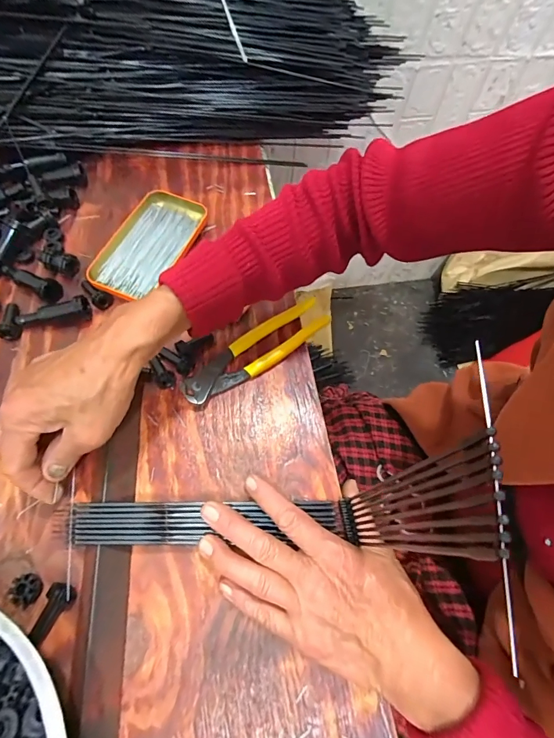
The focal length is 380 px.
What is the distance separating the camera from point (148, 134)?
483 millimetres

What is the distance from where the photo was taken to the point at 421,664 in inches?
9.52

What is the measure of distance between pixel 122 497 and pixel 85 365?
12.1cm

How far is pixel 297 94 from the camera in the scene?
1.600 ft

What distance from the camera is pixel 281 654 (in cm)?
27.9

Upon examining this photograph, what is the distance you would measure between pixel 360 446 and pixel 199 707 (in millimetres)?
326

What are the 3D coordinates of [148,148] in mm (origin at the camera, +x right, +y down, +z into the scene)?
(-165, -284, 486)

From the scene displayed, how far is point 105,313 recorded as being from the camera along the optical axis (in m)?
0.388

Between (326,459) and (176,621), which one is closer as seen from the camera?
(176,621)

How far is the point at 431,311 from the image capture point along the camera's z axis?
1244 mm

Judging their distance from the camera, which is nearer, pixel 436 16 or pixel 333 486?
pixel 333 486

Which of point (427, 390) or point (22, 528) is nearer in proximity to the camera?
point (22, 528)

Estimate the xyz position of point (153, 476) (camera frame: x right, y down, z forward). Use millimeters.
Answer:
(-105, 92, 322)

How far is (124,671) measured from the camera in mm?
268

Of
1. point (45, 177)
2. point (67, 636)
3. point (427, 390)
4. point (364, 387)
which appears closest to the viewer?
point (67, 636)

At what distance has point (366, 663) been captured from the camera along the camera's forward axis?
0.839 feet

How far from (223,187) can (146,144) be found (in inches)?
4.56

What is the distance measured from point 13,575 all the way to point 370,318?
1.198 metres

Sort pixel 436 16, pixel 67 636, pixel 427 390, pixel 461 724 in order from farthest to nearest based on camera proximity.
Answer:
pixel 436 16, pixel 427 390, pixel 67 636, pixel 461 724

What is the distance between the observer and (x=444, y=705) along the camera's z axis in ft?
0.763

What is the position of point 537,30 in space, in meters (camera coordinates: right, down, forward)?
(0.465, -0.605, 0.677)

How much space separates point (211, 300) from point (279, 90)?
1.255 ft

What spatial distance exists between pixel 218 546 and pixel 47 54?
1.897ft
